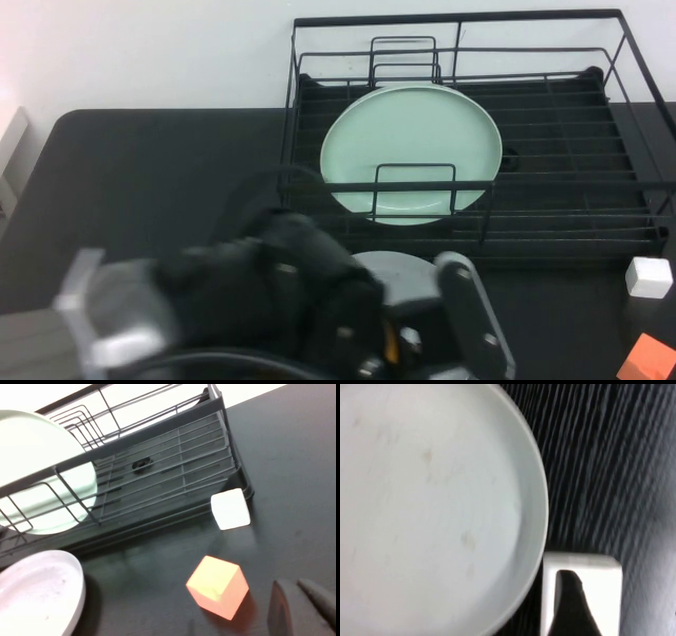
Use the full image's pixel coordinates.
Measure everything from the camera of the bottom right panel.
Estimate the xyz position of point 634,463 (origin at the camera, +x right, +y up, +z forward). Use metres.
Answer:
(0.085, 0.033, 0.210)

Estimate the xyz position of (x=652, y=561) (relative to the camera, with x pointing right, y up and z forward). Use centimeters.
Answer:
(9.9, -3.2, 21.5)

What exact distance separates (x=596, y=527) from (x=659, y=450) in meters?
0.063

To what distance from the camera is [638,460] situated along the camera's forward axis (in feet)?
0.688

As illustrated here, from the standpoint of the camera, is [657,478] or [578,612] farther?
[657,478]

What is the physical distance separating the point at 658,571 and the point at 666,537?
0.024 meters

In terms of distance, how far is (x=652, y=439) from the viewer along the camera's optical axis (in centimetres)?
20.8

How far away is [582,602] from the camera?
0.087 metres

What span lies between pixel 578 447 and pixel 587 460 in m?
0.011

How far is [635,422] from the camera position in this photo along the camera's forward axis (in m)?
0.208

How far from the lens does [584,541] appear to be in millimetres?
217

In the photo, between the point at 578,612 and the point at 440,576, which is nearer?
the point at 578,612

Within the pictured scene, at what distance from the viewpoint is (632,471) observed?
0.211 meters

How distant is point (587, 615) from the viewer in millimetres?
81

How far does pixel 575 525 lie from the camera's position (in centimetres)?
21.7

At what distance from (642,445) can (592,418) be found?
0.037 m

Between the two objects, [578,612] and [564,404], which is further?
[564,404]
